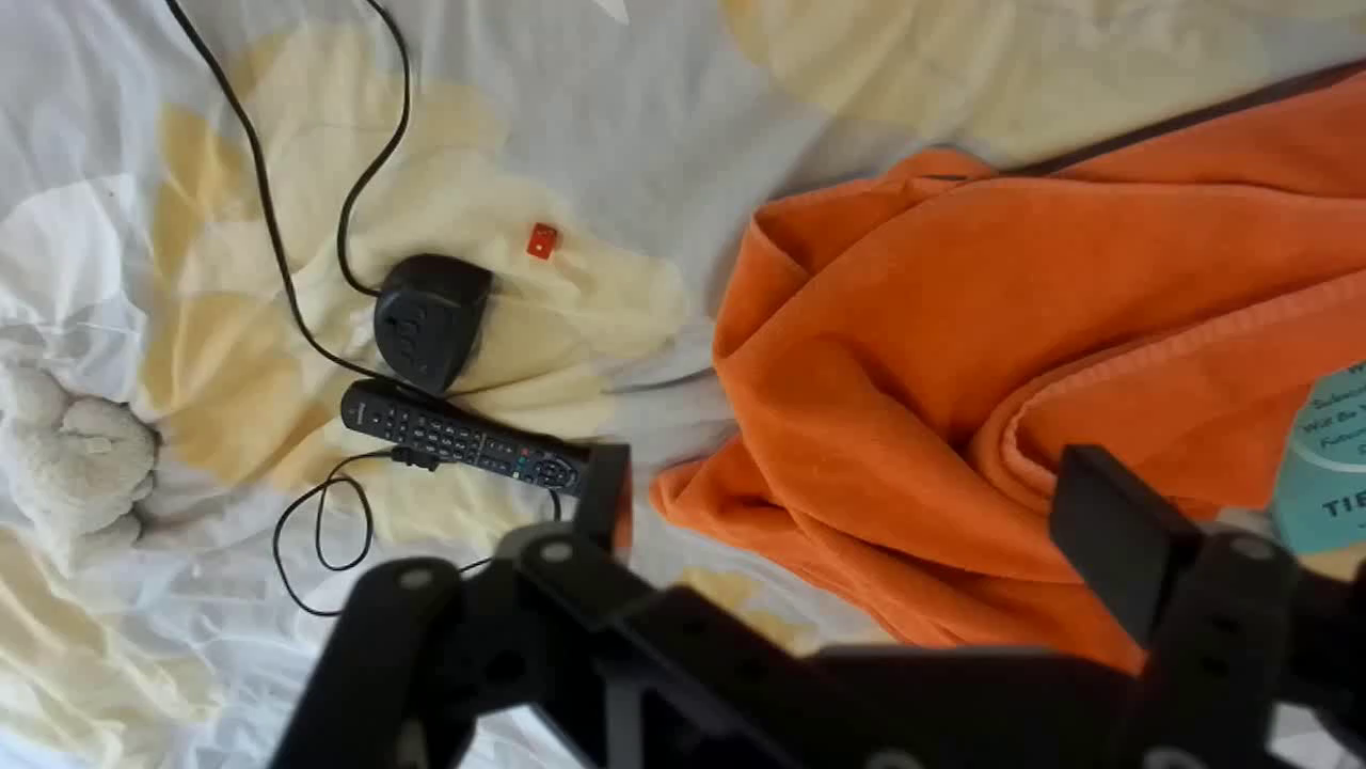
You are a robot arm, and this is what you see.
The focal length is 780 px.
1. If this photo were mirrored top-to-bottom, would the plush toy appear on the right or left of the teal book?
left
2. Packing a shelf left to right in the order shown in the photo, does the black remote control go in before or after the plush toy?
after
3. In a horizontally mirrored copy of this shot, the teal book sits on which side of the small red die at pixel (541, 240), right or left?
left
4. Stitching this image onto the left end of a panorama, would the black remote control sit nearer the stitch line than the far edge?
no
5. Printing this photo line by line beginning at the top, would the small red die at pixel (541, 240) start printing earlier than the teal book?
yes
